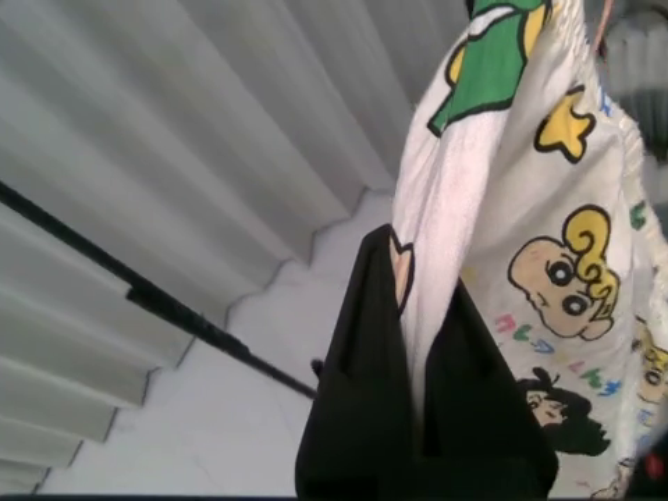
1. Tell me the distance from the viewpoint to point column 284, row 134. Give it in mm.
1346 millimetres
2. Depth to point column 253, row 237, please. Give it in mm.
1541 millimetres
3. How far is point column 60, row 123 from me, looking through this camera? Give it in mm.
1094 millimetres
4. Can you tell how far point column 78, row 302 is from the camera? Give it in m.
1.357 metres
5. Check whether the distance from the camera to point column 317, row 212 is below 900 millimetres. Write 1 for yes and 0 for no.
0
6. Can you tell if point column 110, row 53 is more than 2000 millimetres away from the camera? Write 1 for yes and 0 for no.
0
